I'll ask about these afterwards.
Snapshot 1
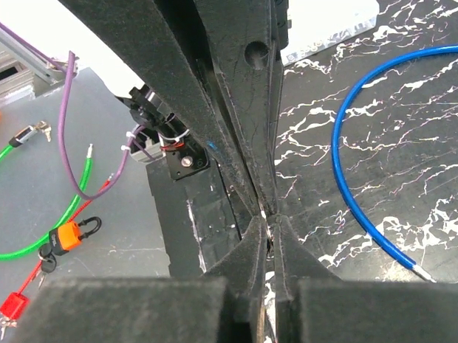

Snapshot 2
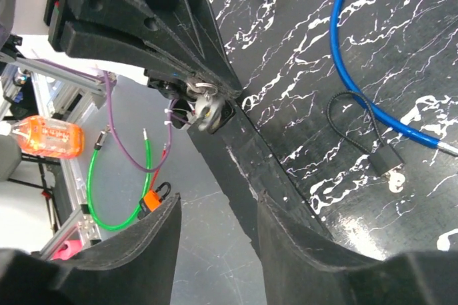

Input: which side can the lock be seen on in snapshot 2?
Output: left
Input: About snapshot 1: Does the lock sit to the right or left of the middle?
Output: left
